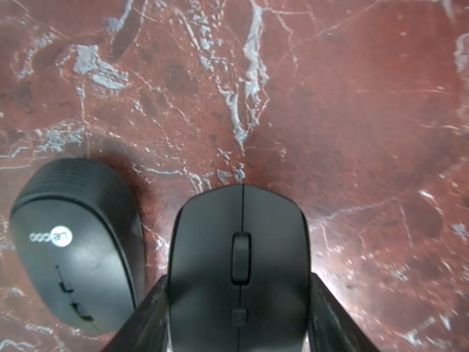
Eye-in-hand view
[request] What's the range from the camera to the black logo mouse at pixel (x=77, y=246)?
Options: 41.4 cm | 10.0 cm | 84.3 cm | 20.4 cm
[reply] 10.0 cm
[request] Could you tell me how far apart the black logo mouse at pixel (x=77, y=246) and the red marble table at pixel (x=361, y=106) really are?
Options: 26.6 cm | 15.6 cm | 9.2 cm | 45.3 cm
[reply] 15.6 cm
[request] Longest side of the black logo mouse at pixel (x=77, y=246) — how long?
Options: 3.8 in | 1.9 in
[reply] 3.8 in
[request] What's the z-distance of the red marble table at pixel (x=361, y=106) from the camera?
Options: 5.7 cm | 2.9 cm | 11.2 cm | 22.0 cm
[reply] 11.2 cm
